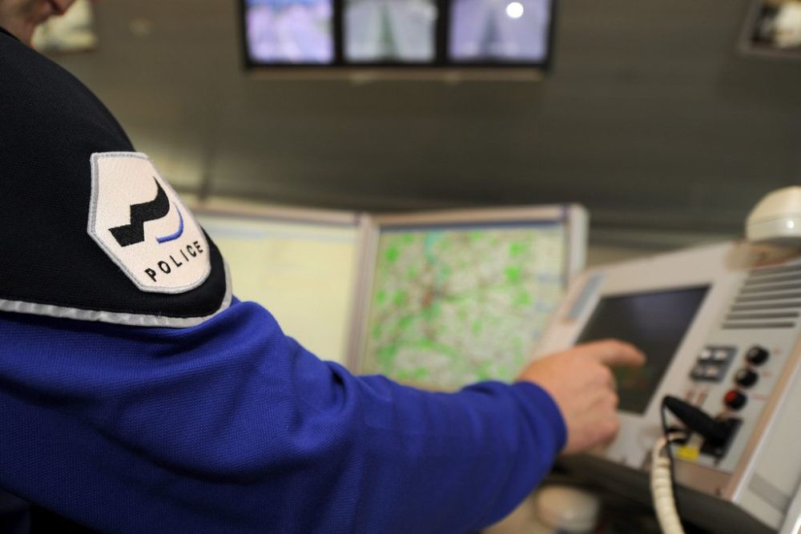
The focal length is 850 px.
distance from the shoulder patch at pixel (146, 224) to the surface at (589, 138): 1.2 meters
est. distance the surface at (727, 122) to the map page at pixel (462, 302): 0.6 meters
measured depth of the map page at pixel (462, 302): 1.4 meters
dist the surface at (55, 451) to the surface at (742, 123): 1.3 meters
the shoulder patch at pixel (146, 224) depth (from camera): 0.5 meters
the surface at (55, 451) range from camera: 0.5 meters
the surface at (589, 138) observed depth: 1.6 meters
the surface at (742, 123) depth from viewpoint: 1.5 meters
